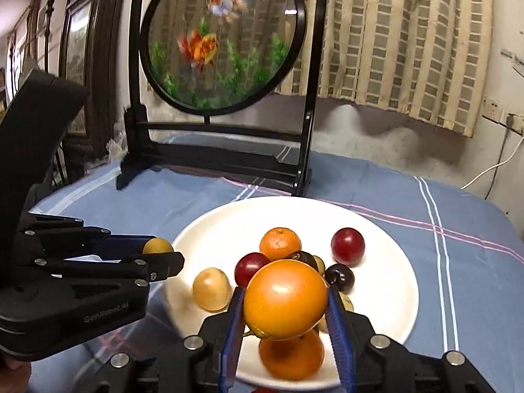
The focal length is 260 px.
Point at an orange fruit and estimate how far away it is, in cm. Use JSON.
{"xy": [285, 302], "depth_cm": 10.0}
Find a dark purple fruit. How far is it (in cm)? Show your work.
Pixel: (338, 275)
Edge pixels: (327, 268), (353, 285)
Span in pixels = √((353 − 327)² + (285 − 268)²) = 31 px
True span ≈ 3.1 cm
Depth = focal length × true span ÷ span in pixels = 260 × 3.1 ÷ 31 = 26.0 cm
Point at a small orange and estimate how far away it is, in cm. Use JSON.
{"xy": [296, 358], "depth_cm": 14.7}
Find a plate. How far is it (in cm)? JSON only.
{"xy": [229, 232], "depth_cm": 30.9}
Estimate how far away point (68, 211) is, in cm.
32.3
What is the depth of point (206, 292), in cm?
21.1
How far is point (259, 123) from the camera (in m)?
1.033
